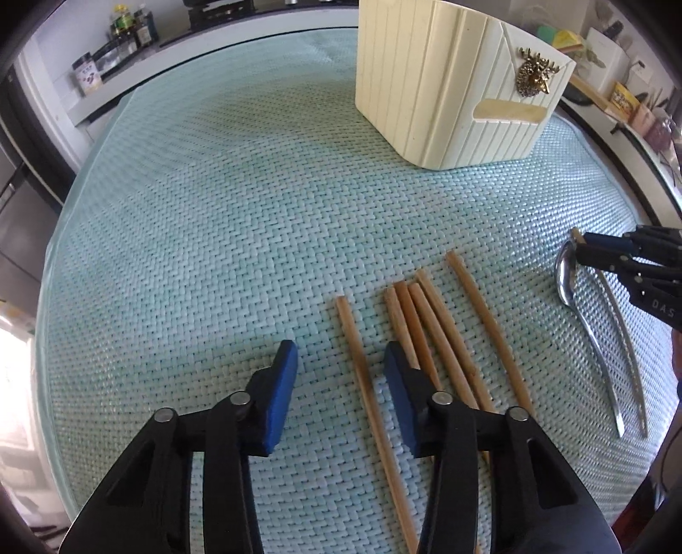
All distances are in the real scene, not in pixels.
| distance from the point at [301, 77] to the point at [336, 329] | 0.305 m |
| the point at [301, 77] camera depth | 0.252 m |
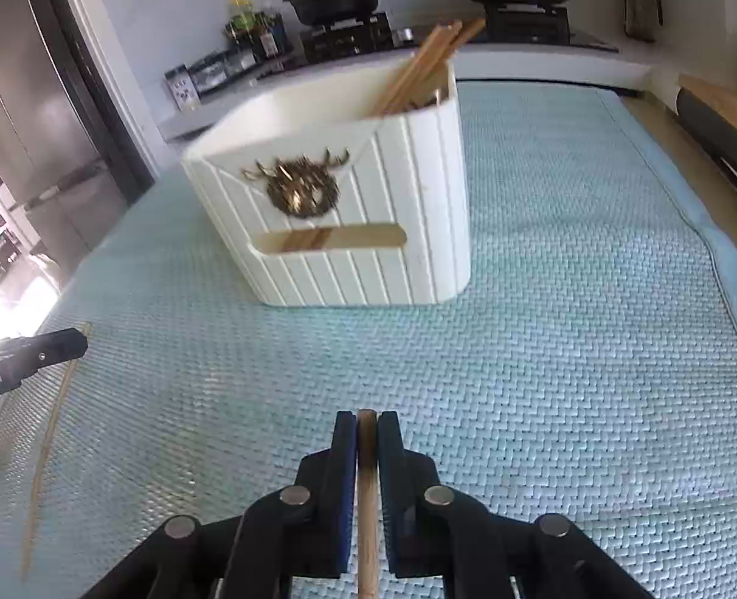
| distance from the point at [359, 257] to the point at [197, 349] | 0.145 m |
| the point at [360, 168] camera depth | 0.172 m |
